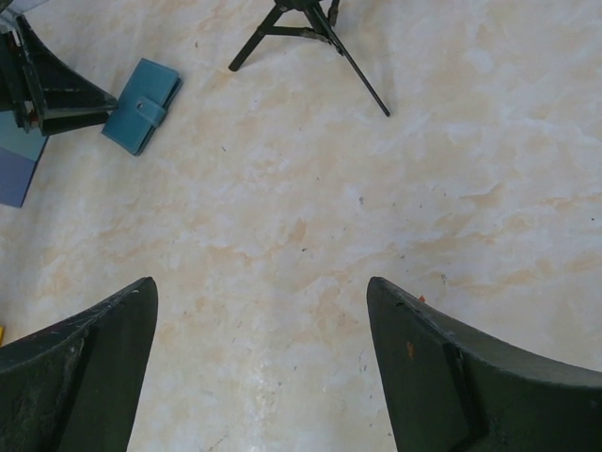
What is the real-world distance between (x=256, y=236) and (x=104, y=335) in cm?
26.1

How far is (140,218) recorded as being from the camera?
0.429m

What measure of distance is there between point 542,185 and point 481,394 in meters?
0.237

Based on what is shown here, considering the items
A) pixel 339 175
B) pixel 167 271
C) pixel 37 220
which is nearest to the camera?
pixel 339 175

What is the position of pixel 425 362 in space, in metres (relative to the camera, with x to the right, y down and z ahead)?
(0.029, 0.032, 0.096)

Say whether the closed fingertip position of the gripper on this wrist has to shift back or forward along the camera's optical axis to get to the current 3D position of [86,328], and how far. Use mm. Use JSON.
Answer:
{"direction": "back", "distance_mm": 59}

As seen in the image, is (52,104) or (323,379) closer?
(323,379)

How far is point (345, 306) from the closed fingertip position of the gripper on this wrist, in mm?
166

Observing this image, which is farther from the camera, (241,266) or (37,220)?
(37,220)

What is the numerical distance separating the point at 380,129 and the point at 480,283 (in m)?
0.140

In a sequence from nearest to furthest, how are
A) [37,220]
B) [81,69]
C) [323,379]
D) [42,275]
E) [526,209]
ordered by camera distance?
[526,209], [323,379], [42,275], [37,220], [81,69]

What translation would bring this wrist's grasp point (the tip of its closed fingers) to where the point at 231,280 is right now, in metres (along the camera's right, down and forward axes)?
(-0.047, 0.026, 0.206)

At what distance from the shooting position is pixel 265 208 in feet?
1.179

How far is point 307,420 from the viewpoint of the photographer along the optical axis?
292mm

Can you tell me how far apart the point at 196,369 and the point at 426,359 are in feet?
0.961

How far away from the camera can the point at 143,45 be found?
519mm

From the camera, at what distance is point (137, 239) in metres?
0.422

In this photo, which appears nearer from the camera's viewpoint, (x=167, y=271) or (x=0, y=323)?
(x=167, y=271)

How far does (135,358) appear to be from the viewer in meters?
0.119

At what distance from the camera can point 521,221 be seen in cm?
26.7

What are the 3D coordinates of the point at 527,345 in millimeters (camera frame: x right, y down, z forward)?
(133, 70, 247)

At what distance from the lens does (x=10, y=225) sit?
0.551 m

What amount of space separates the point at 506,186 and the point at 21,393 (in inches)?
11.24

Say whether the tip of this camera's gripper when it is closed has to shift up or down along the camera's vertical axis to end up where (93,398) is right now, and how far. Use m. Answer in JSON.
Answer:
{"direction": "down", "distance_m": 0.018}

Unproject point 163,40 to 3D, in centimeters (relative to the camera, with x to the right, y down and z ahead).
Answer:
(-17.4, -23.5, 50.2)

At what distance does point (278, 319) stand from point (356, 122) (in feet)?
0.568

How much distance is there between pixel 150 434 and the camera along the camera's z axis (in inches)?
13.71
